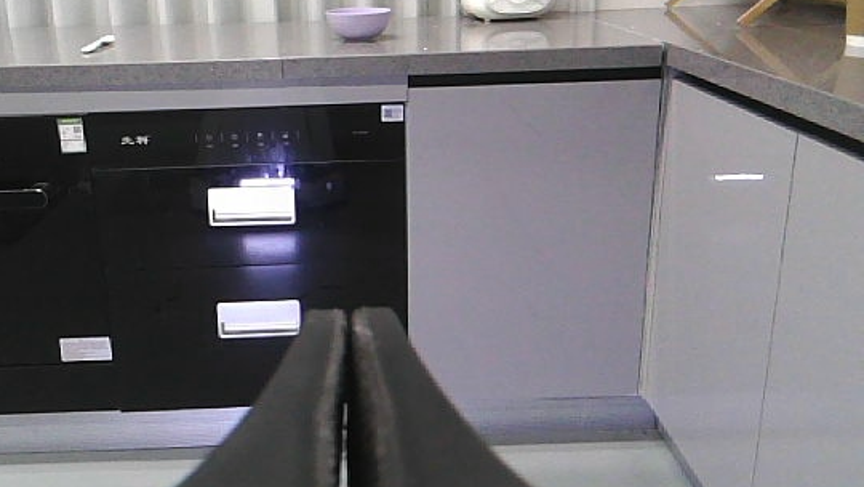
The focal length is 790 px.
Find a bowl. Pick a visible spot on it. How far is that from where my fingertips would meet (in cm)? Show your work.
Where the fingertips would meet: pixel (351, 369), depth ≈ 12.0 cm
Bowl: pixel (359, 21), depth ≈ 155.0 cm
Ahead = object depth − fingertip depth = 155.0 − 12.0 = 143.0 cm
Right of the fingertips ≈ 1.6 cm
Down from the fingertips ≈ -32.1 cm
Straight-line distance = √(ahead² + right² + down²) = √(143.0² + 1.6² + (-32.1)²) = 146.6 cm
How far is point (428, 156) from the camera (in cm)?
148.1
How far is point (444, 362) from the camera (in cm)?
161.6
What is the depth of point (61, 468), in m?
1.652
